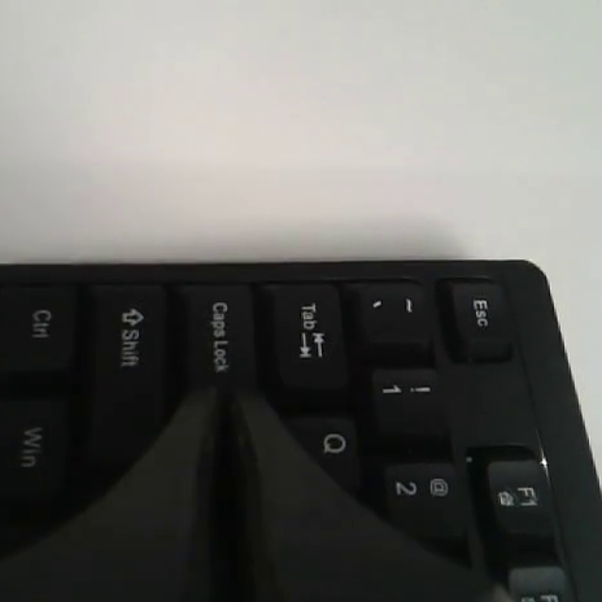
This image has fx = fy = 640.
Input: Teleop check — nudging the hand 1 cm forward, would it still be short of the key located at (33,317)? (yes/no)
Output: yes
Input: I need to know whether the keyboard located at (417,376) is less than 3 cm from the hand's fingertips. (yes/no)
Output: no
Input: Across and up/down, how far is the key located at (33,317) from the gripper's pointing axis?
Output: It's 0.040 m left and 0.020 m up.
